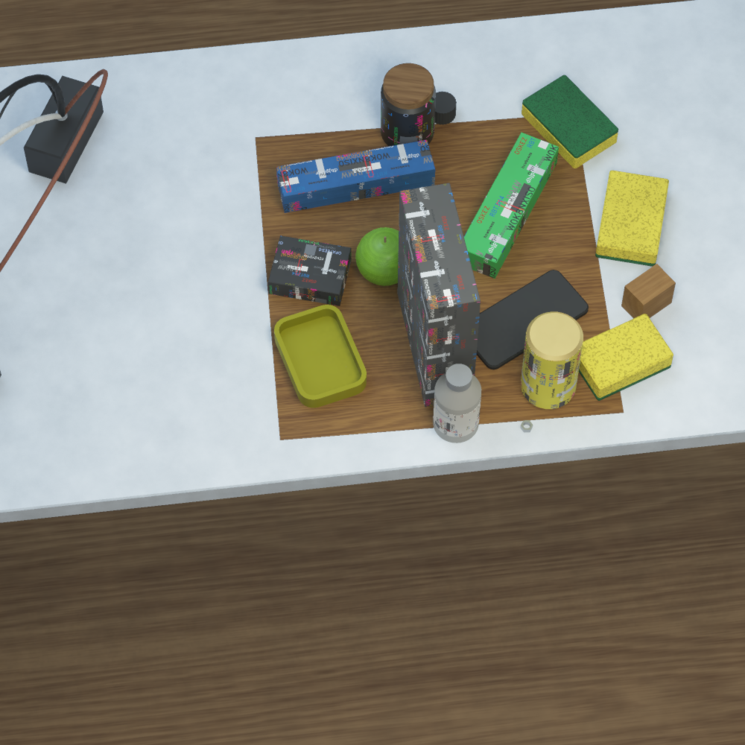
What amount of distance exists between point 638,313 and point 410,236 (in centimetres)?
34.4

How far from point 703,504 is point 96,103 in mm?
1311

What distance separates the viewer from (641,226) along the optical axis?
2934mm

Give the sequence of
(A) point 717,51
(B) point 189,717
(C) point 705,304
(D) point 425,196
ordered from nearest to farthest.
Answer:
(D) point 425,196
(C) point 705,304
(A) point 717,51
(B) point 189,717

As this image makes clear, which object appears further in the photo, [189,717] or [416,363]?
[189,717]

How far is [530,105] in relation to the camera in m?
3.02

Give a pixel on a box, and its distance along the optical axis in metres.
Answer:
[509,203], 2.939 metres

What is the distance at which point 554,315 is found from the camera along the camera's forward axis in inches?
108.67

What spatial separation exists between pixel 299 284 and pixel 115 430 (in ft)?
0.93

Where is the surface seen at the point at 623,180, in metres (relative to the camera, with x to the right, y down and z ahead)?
(0.311, -0.238, 2.967)

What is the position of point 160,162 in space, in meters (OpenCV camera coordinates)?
(-0.267, -0.265, 3.016)

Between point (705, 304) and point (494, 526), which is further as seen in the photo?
point (494, 526)

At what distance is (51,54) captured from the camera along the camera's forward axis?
408.0 cm

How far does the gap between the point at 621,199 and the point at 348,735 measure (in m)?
0.96

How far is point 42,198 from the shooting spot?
8.977 ft

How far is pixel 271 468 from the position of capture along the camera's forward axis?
279.8 cm

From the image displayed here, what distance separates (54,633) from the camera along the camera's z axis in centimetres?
354.4

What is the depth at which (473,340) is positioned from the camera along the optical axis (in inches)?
107.24
